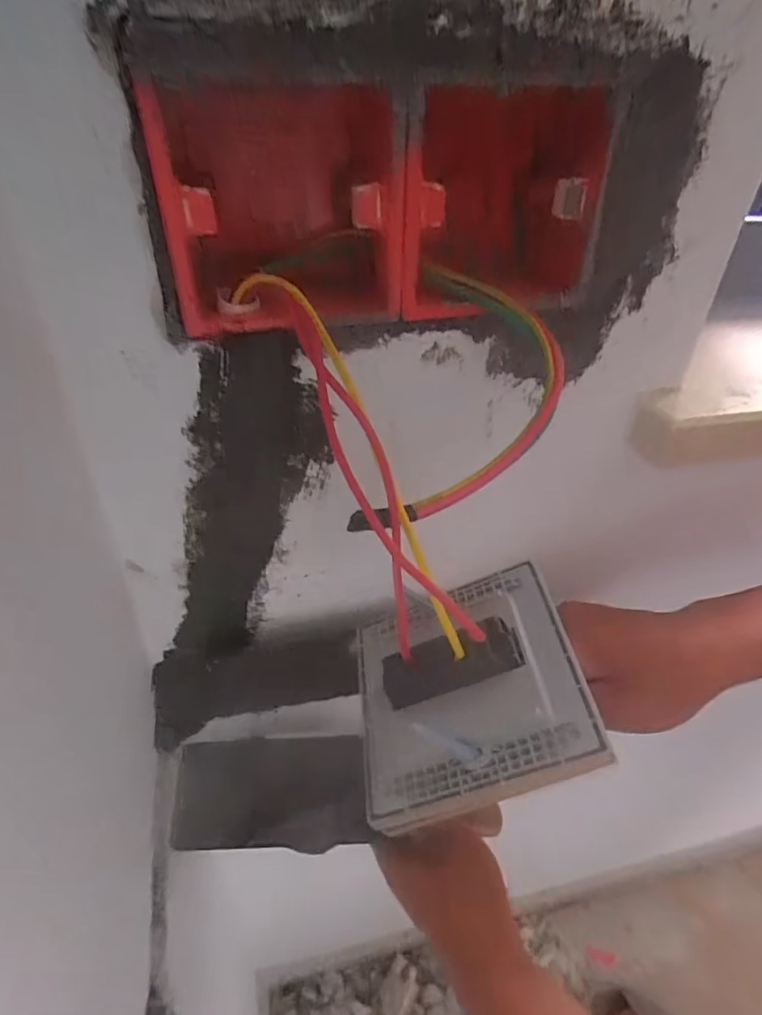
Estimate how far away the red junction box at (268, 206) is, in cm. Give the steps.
Edges: (153, 184), (404, 184)
Physical size ≈ 9.9 cm
Apparent size = 404 − 153 = 251 px
Focal length ≈ 550 px
Depth = focal length × physical size ÷ apparent size = 550 × 9.9 ÷ 251 = 21.7 cm
